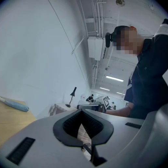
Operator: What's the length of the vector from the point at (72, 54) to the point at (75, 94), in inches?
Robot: about 62.4in
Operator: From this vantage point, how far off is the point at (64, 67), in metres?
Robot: about 1.081m
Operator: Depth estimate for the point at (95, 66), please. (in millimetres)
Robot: about 2622mm
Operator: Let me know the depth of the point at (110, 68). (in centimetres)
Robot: about 342.0cm
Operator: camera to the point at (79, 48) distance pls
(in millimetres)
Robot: about 1437mm
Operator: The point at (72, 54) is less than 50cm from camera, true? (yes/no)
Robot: no
